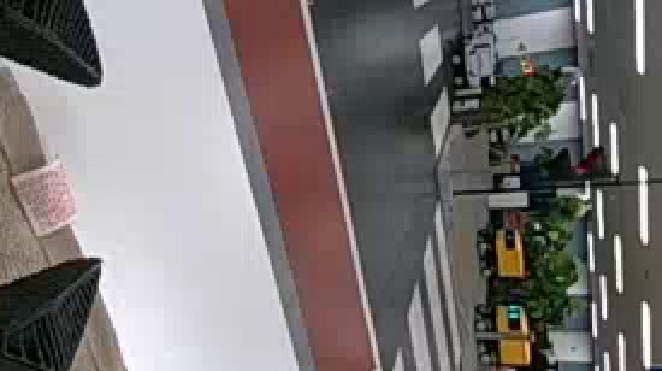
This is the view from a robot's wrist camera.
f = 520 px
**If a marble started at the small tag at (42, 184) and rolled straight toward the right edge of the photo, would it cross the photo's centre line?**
yes

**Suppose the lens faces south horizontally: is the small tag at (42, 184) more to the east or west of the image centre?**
east

